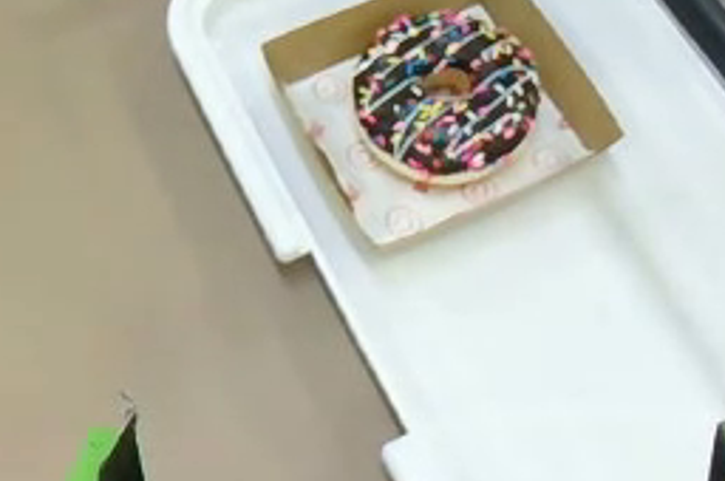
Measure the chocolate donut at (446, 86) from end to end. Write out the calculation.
Real size ≈ 9.2 cm
Endpoints: (352, 97), (539, 97)
Size in pixels = 539 − 352 = 187 px
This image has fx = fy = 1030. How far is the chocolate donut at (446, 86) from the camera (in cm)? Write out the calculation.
Distance from the camera = focal length × real size / size in pixels = 1030 × 9.2 / 187 = 50.7 cm
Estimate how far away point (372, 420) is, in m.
0.461
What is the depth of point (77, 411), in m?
0.454
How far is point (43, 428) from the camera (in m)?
0.448
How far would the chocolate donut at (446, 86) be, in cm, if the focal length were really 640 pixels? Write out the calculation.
Distance from the camera = focal length × real size / size in pixels = 640 × 9.2 / 187 = 31.5 cm
